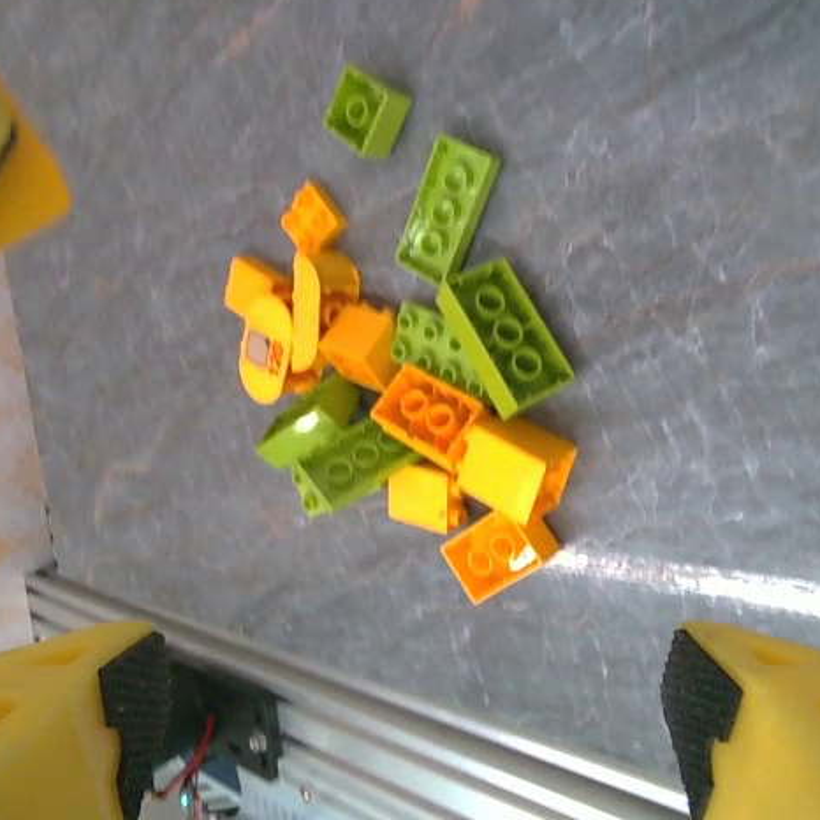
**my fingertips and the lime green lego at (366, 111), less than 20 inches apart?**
yep

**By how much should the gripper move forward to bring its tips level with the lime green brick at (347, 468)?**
22.5 centimeters

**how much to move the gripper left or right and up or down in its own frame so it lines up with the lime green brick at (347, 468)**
left 3.3 centimeters; down 11.3 centimeters

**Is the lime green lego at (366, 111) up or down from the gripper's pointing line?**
up

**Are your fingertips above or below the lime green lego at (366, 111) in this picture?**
below

